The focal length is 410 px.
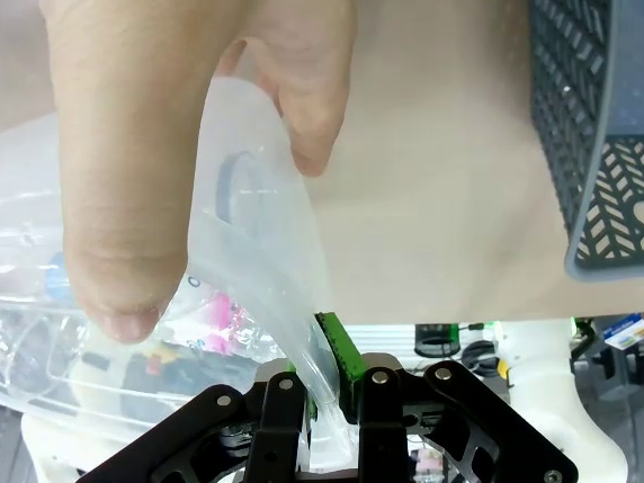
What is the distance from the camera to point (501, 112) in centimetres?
26.1

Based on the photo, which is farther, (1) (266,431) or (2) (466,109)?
(2) (466,109)

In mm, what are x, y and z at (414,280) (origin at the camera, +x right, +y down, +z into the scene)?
(99, 42, 427)

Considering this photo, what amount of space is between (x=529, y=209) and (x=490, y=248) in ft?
0.196

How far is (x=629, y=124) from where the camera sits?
24.3 cm

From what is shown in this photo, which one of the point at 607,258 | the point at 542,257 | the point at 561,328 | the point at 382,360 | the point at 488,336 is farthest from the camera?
the point at 488,336

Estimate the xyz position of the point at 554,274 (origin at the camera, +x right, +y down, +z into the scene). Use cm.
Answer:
(25.3, 3.5, 39.6)

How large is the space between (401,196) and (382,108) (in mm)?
88

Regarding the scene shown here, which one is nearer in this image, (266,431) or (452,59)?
(266,431)

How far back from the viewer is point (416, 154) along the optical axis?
0.301 metres

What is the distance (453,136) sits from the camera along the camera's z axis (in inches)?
11.15

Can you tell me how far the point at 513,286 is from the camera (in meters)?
0.418

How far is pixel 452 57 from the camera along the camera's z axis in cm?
23.5

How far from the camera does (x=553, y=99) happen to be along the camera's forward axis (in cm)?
19.5

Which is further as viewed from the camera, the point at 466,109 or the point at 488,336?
the point at 488,336

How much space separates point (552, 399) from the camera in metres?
0.497

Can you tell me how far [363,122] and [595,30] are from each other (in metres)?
0.182

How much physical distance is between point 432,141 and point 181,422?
0.839ft

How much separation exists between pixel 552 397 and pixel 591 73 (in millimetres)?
522

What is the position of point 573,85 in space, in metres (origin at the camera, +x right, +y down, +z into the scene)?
(0.118, -0.073, 0.156)

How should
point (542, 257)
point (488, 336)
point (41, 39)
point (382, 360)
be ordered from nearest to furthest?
point (382, 360)
point (41, 39)
point (542, 257)
point (488, 336)

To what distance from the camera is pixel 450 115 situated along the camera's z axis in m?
0.269

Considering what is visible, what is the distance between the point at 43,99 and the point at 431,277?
1.358 ft
